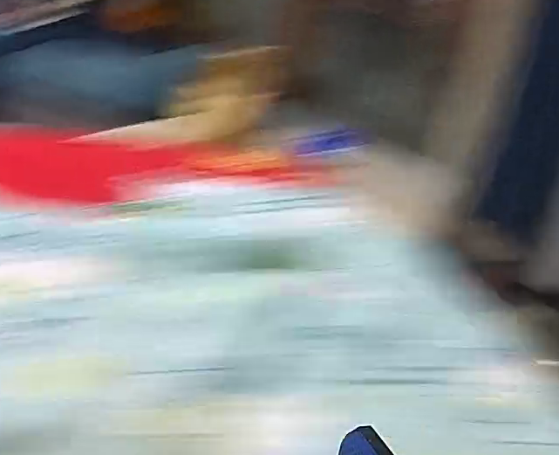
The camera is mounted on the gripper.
### In this image, which is closer: the point at (41, 295) or the point at (374, 59)?
The point at (41, 295).

### In this image, which is closer: the point at (40, 56) or the point at (460, 393)?
The point at (460, 393).

### In this image, which is closer: the point at (166, 430) or the point at (548, 139)?
The point at (166, 430).

### Give an estimate of the distance between the point at (40, 56) and the point at (548, 139).
194.5 centimeters.

### What distance separates the point at (213, 364) from the camera?
26.6 centimeters.

